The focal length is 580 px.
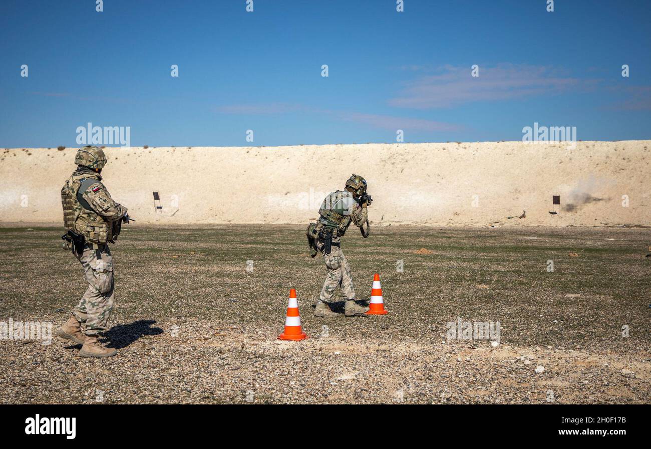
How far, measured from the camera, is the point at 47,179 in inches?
2559

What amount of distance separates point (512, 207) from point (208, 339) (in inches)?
1830

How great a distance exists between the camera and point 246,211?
54375mm

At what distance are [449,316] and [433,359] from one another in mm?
2785

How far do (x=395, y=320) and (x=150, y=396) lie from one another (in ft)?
15.3

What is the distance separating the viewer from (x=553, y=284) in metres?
13.6

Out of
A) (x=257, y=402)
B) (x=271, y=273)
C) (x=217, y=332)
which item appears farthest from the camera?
(x=271, y=273)

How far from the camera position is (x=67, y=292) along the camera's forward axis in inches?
482

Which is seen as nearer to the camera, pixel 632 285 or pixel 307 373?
pixel 307 373

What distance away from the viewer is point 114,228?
7.19 meters

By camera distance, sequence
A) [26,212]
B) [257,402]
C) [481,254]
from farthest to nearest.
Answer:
1. [26,212]
2. [481,254]
3. [257,402]

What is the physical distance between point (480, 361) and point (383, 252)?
14730 mm

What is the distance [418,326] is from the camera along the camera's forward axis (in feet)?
29.7

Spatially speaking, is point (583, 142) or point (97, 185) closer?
point (97, 185)

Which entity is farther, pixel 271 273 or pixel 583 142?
pixel 583 142

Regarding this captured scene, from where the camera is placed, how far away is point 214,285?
43.5ft

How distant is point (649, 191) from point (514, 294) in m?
45.8

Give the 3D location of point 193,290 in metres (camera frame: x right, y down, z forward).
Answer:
(-2.84, 1.42, 12.52)

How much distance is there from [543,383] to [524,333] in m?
2.45

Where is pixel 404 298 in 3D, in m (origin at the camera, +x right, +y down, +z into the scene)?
(1.58, 1.47, 11.66)

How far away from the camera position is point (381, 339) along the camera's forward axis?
8.19 metres

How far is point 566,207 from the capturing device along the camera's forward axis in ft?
163

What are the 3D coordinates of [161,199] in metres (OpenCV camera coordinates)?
(-16.64, -2.55, 59.34)
